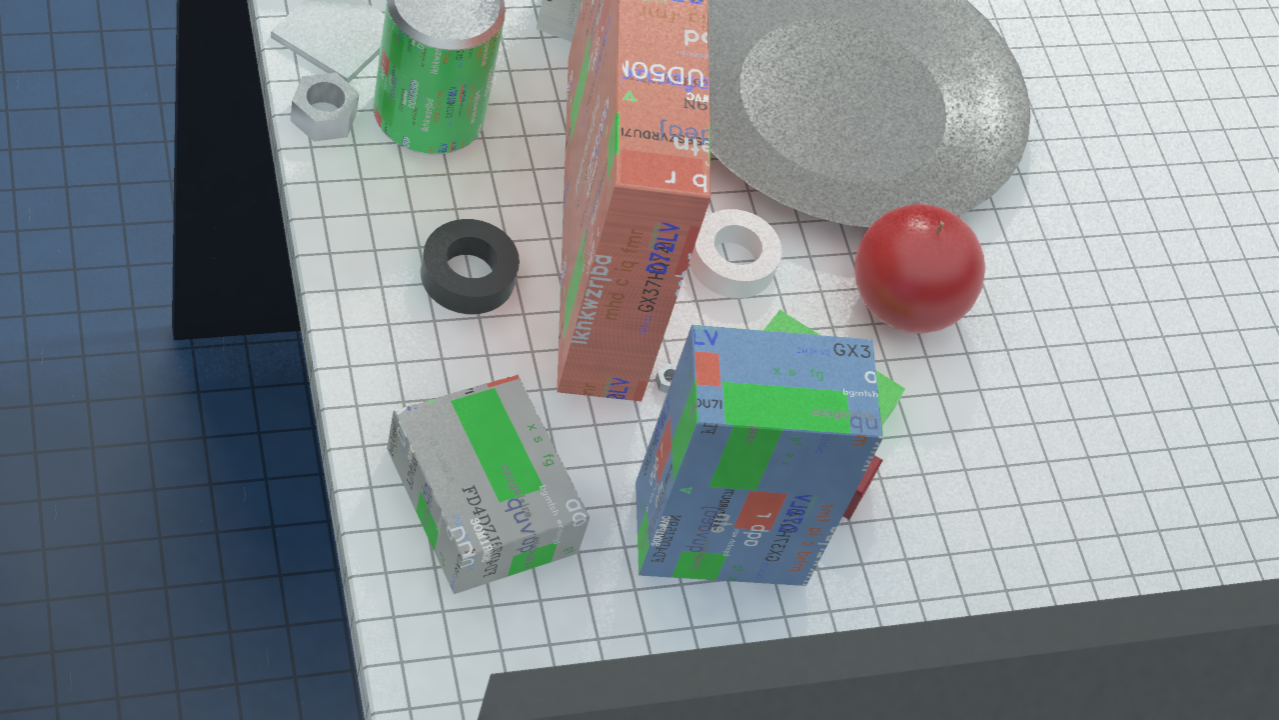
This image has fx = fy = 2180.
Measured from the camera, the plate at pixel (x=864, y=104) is 151 cm away.
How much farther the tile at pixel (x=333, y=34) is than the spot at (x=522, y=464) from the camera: 20 cm.
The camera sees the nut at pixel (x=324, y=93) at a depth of 142 cm.
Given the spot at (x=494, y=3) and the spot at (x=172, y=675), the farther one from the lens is the spot at (x=172, y=675).
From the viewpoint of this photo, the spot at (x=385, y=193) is 140 cm away.
